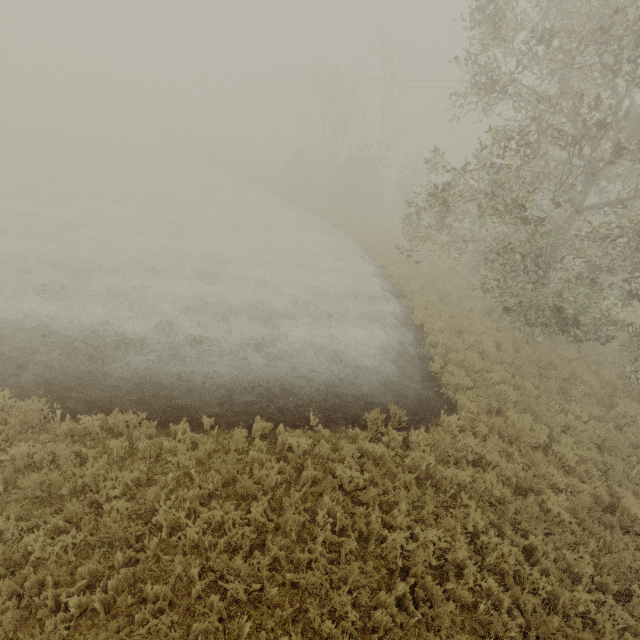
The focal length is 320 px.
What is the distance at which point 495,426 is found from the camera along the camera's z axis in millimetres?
8453

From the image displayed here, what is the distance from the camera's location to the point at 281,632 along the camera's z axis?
448cm

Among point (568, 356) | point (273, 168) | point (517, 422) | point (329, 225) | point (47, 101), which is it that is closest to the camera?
point (517, 422)

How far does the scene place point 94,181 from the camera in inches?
936

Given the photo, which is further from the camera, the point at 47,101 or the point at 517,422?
the point at 47,101

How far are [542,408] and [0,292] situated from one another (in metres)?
16.5

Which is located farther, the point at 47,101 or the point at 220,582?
the point at 47,101

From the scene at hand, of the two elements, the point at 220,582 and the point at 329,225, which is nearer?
the point at 220,582

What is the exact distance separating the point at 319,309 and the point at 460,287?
8855mm

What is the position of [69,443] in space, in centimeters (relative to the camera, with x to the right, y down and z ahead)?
(-473, 233, 605)

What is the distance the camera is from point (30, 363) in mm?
7734

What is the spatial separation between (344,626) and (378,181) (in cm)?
3273

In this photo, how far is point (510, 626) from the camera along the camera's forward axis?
491 centimetres

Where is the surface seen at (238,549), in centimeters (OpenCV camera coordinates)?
(-134, 376, 525)

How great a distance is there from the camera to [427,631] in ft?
15.8

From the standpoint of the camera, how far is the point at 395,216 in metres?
30.0

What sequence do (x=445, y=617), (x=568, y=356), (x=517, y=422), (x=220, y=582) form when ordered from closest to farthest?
(x=220, y=582), (x=445, y=617), (x=517, y=422), (x=568, y=356)

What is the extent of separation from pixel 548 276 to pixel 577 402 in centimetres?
406

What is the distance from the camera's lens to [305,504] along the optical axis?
19.6 feet

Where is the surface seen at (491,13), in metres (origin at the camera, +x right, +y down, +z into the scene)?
(4.80, -8.58, 8.96)

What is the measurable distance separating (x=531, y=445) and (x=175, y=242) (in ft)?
56.0
